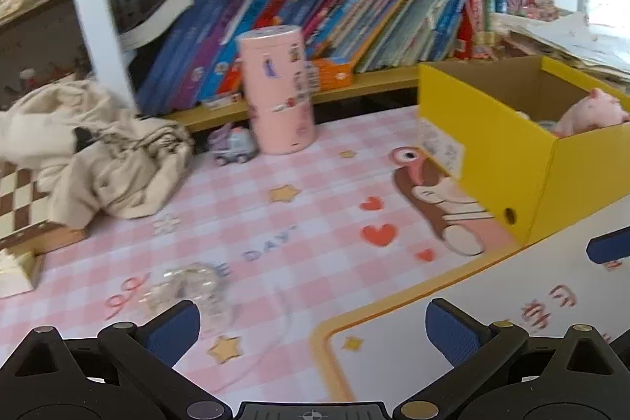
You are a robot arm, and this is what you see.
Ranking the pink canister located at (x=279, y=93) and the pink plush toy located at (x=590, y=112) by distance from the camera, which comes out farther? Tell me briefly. The pink canister.
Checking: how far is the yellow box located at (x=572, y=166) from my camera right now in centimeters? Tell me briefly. Maybe 26.6 centimetres.
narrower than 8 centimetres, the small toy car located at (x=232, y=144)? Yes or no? yes
